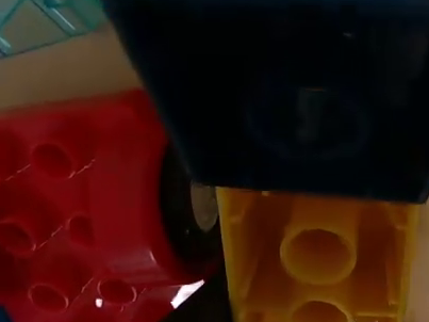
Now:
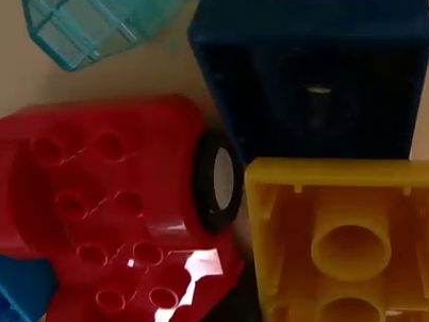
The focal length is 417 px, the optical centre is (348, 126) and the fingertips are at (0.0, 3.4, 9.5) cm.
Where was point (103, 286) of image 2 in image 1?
out of view
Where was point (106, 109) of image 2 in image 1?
[46, 113]
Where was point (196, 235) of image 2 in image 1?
[169, 267]
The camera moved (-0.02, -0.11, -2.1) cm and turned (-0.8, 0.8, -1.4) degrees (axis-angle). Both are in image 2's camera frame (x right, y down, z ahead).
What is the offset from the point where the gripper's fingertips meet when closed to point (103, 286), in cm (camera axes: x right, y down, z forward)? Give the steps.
In image 1: out of view, so can't triangulate
Depth ≈ 11.8 cm
Right of the camera = (x - centre x) × depth / focal length = (103 - 348) × 11.8 / 417 = -6.9 cm
Down from the camera = (y - centre y) × depth / focal length = (286 - 126) × 11.8 / 417 = 4.5 cm
Offset = (right, down, depth) - fingertips = (-6.9, 4.5, 11.8) - (0.0, 3.4, 9.5) = (-6.9, 1.1, 2.3) cm
Between the fingers? no
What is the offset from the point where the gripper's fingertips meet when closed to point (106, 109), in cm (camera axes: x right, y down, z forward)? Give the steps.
In image 1: (46, 113)
Lens distortion: small
With the camera's turn undone = (46, 113) rotated by (0.8, -0.8, 1.4) degrees = (37, 99)
Parallax in x = 37 - 106 = -69 px
Pixels from centre = 37 - 348 = -311 px
Depth = (focal length × move right - pixels from centre × move ahead) / parallax = (417 × (-0.02) - (-311) × (-2.1)) / (-69) = (-8.34 - 653.1) / (-69) = -661.44 / (-69) = 9.6 cm
Right of the camera = (x - centre x) × depth / focal length = (106 - 348) × 9.6 / 417 = -5.6 cm
Down from the camera = (y - centre y) × depth / focal length = (109 - 126) × 9.6 / 417 = -0.4 cm
Offset = (right, down, depth) - fingertips = (-5.6, -0.4, 9.6) - (0.0, 3.4, 9.5) = (-5.6, -3.8, 0.1) cm
Between the fingers? no
